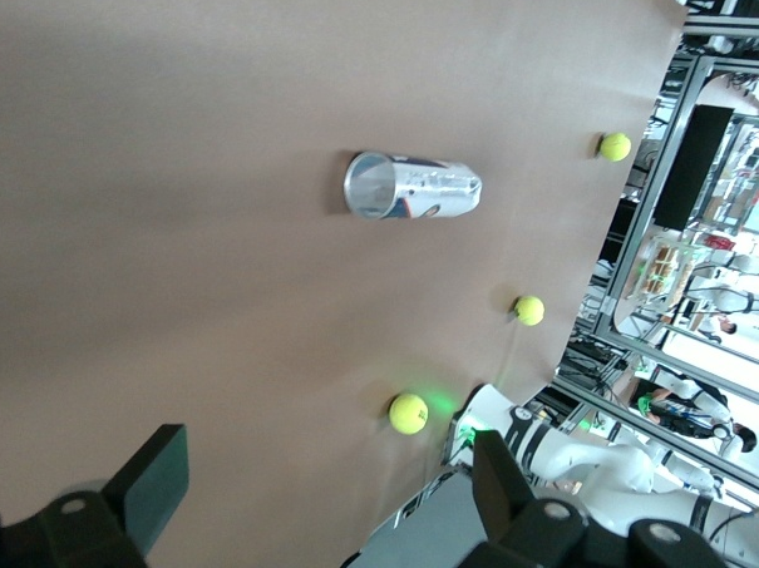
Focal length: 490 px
The can: lateral and vertical shift needed to align the TCP, in cm? Reply in plain English.
Slide 3.8 centimeters right and 12.4 centimeters up.
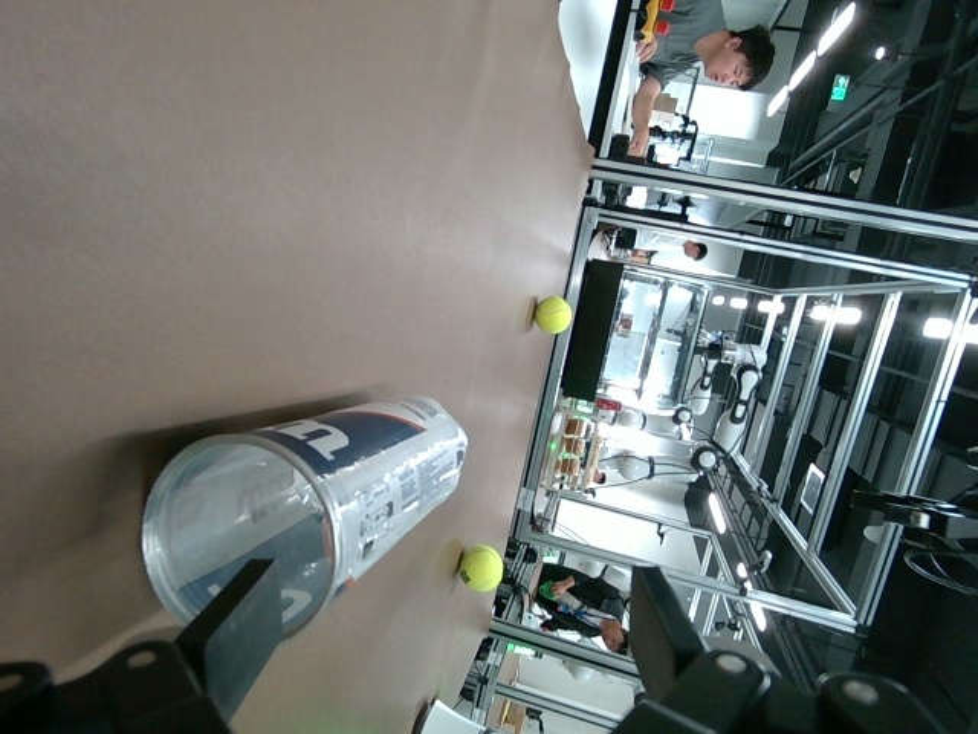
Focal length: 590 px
The can located at (321,493): lateral and vertical shift needed to align the TCP, in cm? Reply in plain English.
Slide 5.0 centimeters left and 1.6 centimeters up.
